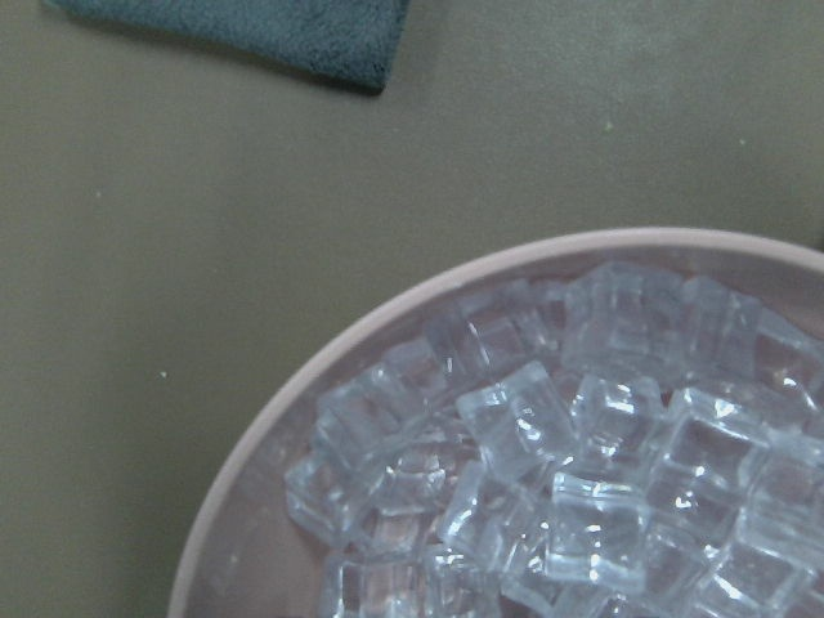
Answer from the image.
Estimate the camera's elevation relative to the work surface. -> About 215 millimeters
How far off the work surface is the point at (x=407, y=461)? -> About 52 millimeters
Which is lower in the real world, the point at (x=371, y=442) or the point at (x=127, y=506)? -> The point at (x=127, y=506)
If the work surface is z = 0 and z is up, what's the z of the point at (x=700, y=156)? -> About 0 millimeters
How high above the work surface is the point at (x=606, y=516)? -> About 53 millimeters
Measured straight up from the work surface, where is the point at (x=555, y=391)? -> About 61 millimeters
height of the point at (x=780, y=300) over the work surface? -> About 90 millimeters
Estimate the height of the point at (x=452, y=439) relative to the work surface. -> About 55 millimeters
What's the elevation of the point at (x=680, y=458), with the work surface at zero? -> About 62 millimeters
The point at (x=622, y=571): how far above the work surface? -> About 52 millimeters
